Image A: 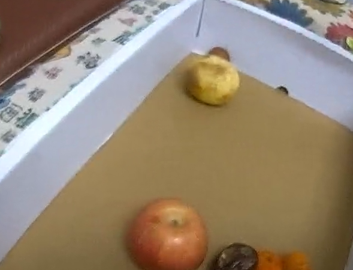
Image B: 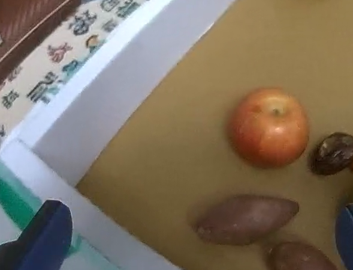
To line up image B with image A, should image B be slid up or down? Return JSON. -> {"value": "down"}
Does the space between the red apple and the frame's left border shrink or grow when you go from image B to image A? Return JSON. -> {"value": "shrink"}
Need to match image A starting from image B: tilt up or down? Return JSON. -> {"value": "up"}
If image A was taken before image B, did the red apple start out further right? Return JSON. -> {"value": "no"}
